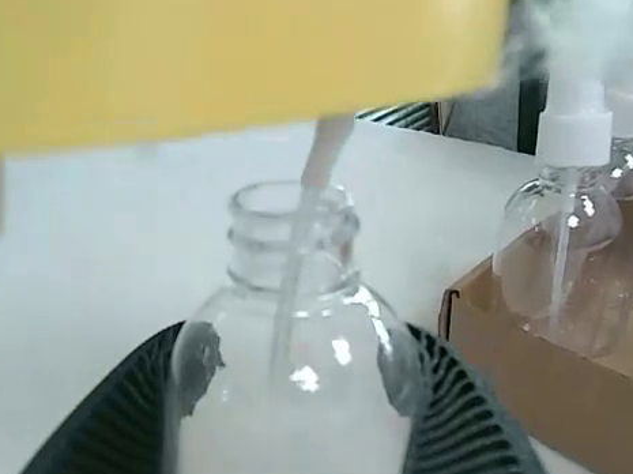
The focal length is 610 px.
Query: Pixel (11, 313) is how far from the camera? Answer in a sentence.
Result: The depth at pixel (11, 313) is 33 centimeters.
Query: Tell me how far into the scene pixel (275, 439) sits, measured from the camera. Answer in a sentence.
Result: The estimated depth of pixel (275, 439) from the camera is 11 centimeters.
Query: Distance from camera to pixel (55, 313) minus distance to pixel (46, 401): what is it? Answer in a sentence.
Result: From the camera, pixel (55, 313) is more distant than pixel (46, 401) by 5 centimeters.
